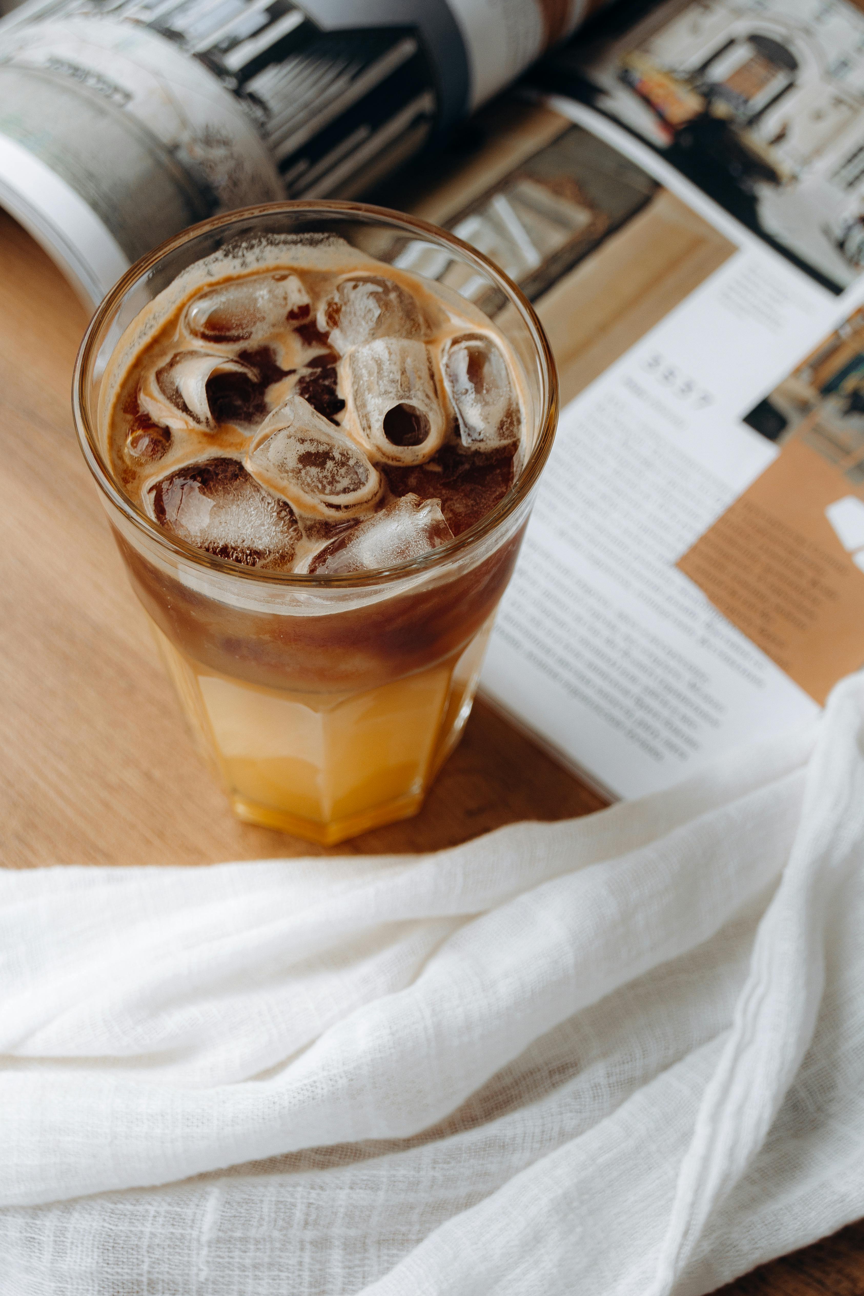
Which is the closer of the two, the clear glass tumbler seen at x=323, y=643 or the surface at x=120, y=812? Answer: The clear glass tumbler seen at x=323, y=643
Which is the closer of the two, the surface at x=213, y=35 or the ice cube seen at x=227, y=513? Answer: The ice cube seen at x=227, y=513
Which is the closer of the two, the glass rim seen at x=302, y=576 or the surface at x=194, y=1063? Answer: The glass rim seen at x=302, y=576
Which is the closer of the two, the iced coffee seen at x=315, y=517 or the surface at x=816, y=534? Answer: The iced coffee seen at x=315, y=517
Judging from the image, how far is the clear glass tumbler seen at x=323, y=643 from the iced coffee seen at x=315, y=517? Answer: 24 mm
